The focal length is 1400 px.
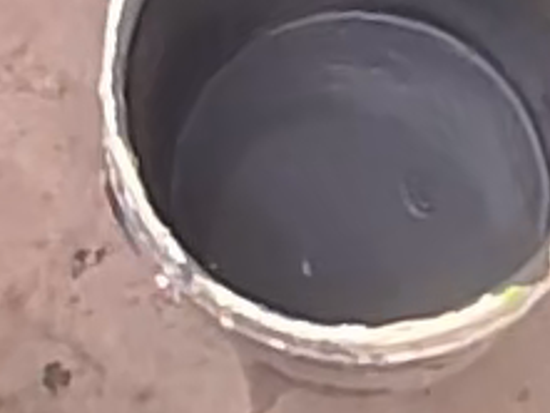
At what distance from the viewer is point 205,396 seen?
61.0cm

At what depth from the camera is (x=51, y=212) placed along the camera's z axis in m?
0.635

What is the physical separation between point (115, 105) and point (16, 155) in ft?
0.641

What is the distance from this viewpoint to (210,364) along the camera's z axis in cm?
61.6

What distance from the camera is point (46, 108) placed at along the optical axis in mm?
651

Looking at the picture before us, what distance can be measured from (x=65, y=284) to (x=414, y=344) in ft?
0.769

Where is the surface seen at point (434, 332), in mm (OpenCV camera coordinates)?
(49, 39, 433)

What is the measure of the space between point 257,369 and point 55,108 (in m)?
0.154

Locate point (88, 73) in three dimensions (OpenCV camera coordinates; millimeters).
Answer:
(-87, -62, 658)

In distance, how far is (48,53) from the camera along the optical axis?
2.161 ft

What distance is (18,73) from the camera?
2.151 ft

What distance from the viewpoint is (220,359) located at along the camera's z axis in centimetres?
61.6

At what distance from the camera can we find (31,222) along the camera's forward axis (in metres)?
0.634

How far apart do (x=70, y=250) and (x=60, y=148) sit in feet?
0.159

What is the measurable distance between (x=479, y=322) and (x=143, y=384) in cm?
21.7

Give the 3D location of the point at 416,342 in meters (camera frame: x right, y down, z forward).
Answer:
(0.044, 0.042, 0.435)

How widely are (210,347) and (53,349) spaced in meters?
0.068

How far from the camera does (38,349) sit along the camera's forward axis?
2.036 feet
